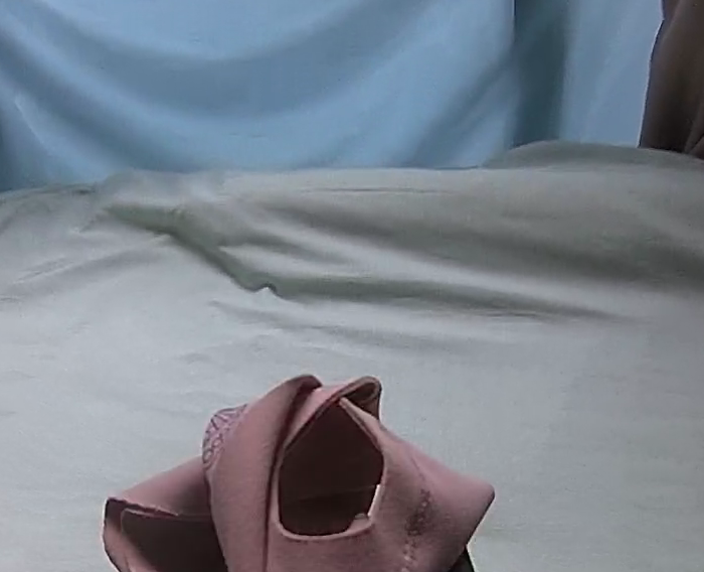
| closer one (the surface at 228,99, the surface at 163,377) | The surface at 163,377 |
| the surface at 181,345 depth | 0.475 meters |
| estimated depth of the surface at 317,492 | 0.109 meters |
